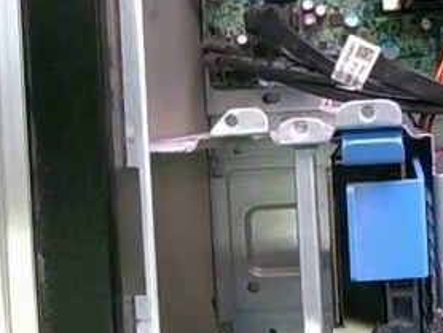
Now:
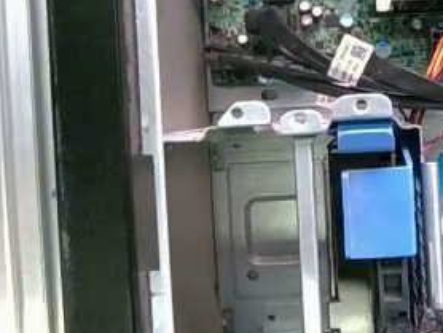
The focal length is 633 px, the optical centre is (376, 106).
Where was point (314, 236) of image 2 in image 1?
[316, 250]
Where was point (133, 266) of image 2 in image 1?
[116, 290]
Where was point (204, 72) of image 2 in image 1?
[202, 74]
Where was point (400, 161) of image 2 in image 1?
[411, 173]
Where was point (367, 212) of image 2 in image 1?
[374, 228]
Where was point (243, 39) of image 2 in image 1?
[242, 39]
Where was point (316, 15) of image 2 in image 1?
[319, 14]
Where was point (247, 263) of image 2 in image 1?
[248, 275]
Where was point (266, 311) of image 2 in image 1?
[268, 325]
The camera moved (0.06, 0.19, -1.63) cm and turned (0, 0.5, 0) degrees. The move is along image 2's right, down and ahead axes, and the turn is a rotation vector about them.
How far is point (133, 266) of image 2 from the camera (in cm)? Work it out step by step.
In image 1: (116, 290)
Lens distortion: small
Without the rotation = (116, 290) rotated by (0, -0.5, 0) degrees = (110, 291)
Parallax in y = 291 - 266 = 25 px
Pixels from centre = 291 - 106 = 185 px
Depth = (focal length * move down - pixels from centre * move ahead) / parallax = (633 * 0.19 - 185 * (-1.63)) / 25 = (120.27 - (-301.55)) / 25 = 421.82 / 25 = 16.9 cm
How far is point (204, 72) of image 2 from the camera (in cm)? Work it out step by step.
In image 1: (202, 74)
Lens distortion: small
Without the rotation = (202, 74) rotated by (0, -0.5, 0) degrees = (196, 74)
Parallax in x = 196 - 204 = -8 px, too small to triangulate
Estimated depth ~ 32.3 cm
